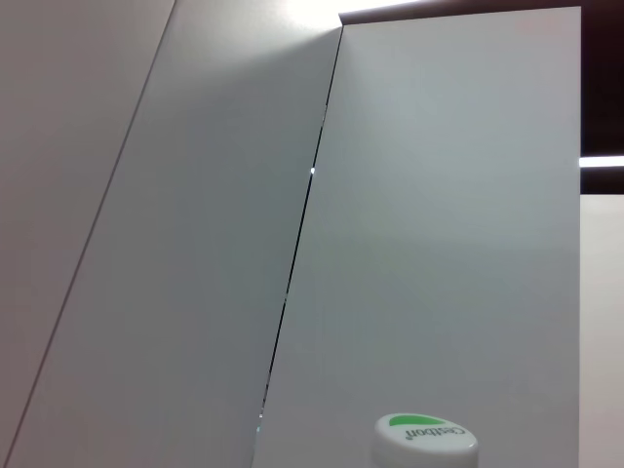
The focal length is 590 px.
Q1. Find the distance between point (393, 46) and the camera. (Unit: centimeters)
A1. 109.3 centimeters

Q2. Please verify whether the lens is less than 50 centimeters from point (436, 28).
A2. No

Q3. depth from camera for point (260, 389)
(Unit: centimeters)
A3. 82.3 centimeters

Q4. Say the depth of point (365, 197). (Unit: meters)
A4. 0.958 meters

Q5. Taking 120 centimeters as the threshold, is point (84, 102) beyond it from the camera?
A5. No

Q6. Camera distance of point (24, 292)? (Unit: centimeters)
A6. 46.1 centimeters

